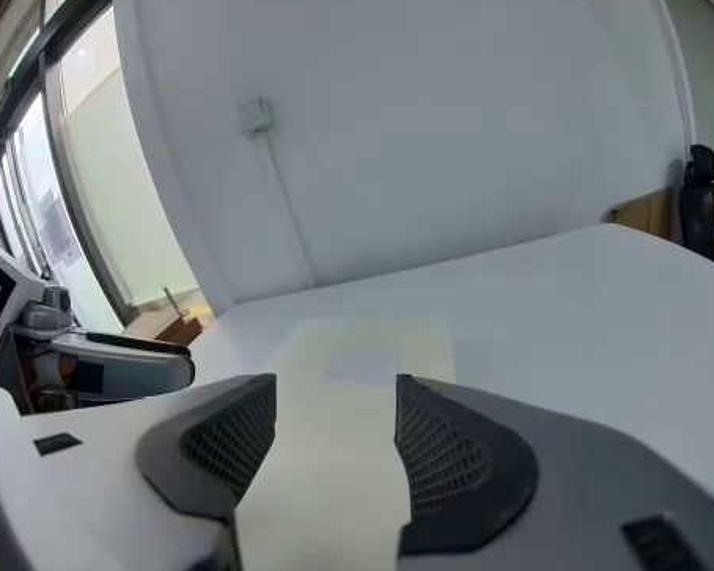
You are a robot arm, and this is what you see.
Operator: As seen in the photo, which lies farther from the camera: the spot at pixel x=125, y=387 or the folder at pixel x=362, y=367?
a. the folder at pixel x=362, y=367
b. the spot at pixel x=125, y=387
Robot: a
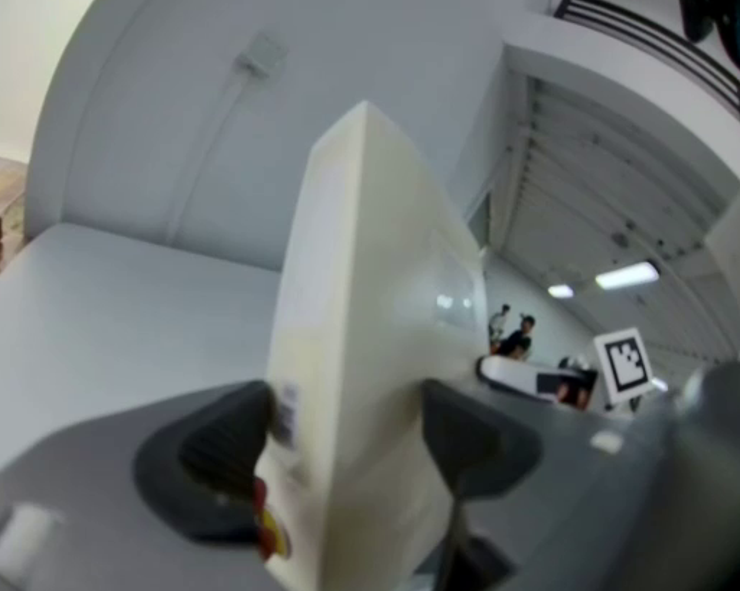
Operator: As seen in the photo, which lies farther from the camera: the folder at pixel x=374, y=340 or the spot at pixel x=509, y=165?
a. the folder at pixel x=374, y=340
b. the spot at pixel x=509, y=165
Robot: b
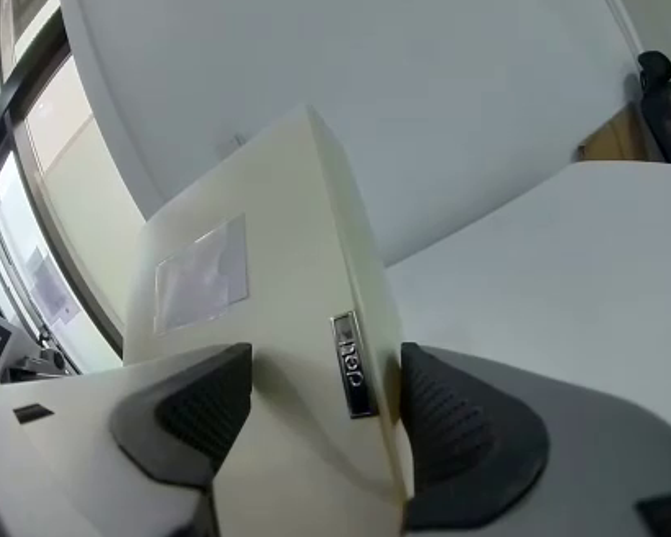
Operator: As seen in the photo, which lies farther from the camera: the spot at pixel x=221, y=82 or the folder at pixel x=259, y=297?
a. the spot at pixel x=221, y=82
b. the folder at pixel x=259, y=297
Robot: a
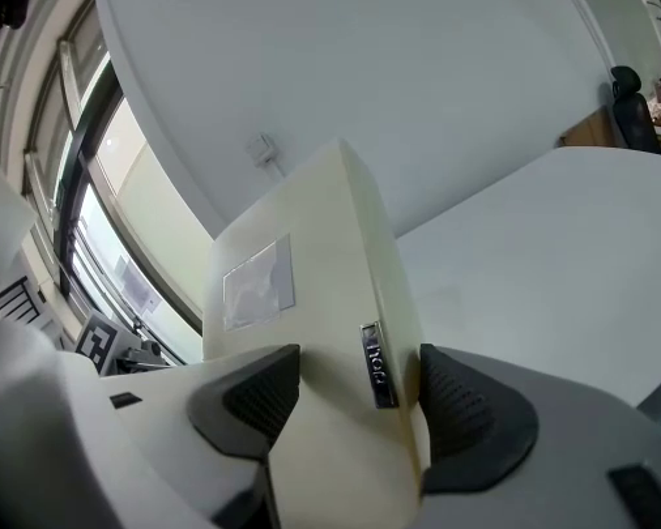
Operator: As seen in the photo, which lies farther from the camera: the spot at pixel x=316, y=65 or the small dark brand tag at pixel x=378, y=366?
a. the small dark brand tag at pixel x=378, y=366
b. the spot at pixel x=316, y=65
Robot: b
